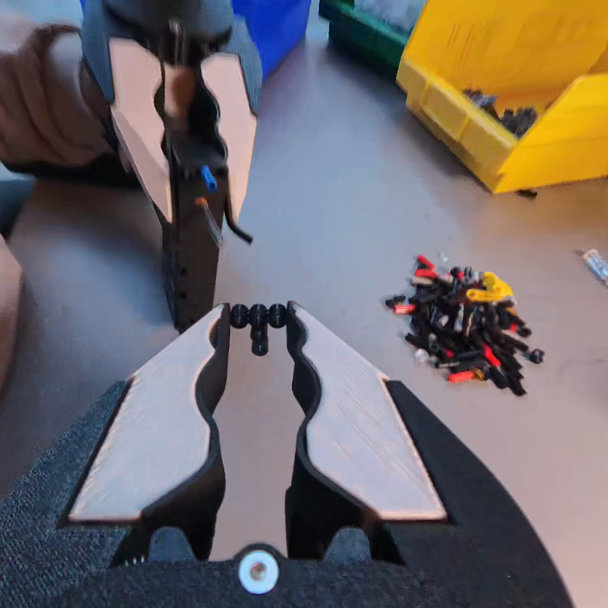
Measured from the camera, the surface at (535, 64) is 51.7 centimeters away.
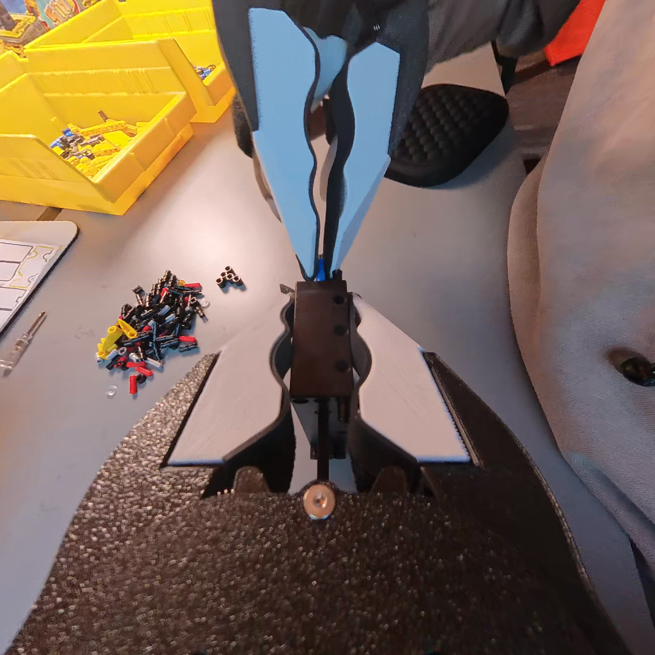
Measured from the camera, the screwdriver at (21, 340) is 27.1 centimeters away.
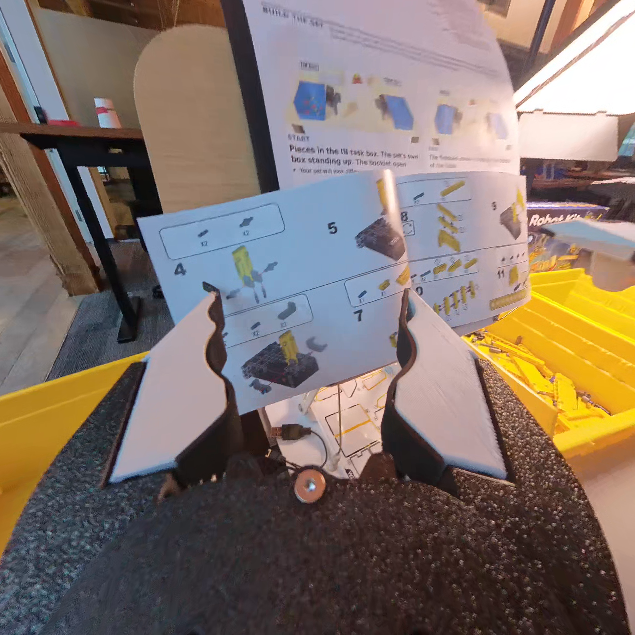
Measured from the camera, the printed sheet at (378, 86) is 20.6 centimeters away.
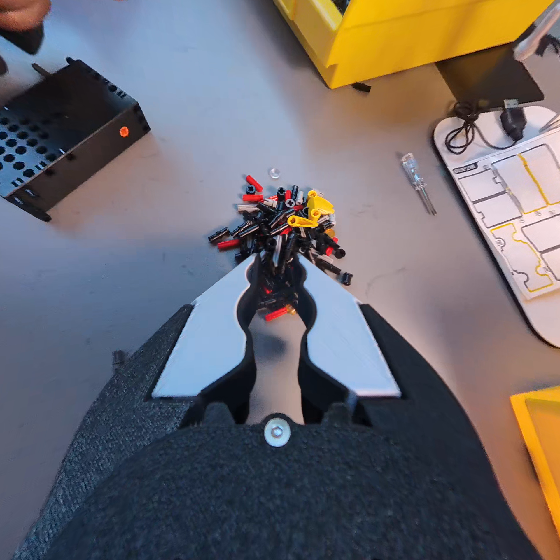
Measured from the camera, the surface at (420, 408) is 6.0 centimeters away.
